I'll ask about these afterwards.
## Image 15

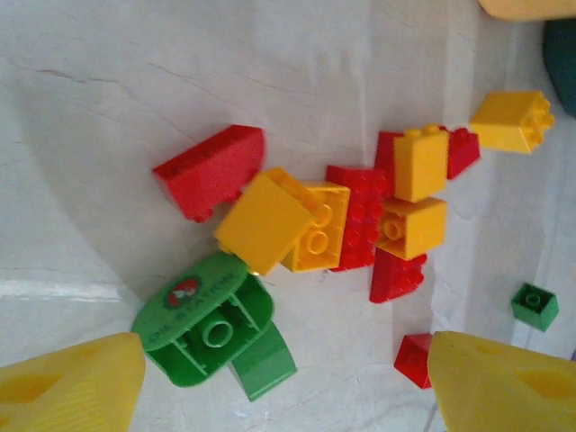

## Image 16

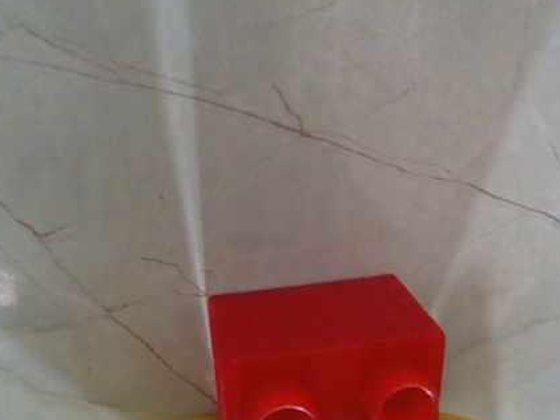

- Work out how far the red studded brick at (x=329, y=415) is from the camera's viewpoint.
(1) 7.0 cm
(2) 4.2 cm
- 1
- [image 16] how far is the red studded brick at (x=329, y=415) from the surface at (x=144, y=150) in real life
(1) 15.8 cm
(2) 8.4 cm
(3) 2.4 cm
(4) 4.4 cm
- 4
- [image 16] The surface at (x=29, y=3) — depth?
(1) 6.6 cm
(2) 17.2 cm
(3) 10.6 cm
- 1
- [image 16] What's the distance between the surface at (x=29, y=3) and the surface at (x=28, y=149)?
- 1.8 cm
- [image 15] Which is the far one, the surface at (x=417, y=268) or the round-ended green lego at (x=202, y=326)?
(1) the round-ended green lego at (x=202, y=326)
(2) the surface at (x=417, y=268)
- 2
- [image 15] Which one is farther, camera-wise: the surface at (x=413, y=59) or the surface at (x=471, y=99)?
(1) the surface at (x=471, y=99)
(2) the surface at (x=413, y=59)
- 1
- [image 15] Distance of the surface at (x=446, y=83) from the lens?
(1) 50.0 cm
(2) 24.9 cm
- 2
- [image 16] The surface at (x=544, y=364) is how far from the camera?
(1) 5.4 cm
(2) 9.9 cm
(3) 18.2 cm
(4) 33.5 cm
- 2
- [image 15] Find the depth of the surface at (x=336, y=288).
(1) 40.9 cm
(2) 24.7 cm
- 2
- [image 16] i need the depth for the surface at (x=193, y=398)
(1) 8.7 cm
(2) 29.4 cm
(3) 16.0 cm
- 1
